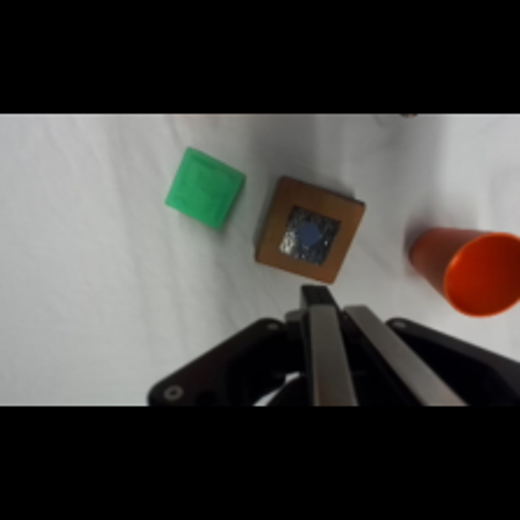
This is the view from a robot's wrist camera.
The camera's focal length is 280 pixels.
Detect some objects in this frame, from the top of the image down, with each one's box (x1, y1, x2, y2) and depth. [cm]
green block: [165, 149, 246, 230]; 25.8 cm
brown wooden block: [255, 176, 364, 283]; 28.4 cm
orange cup: [411, 228, 520, 318]; 30.3 cm

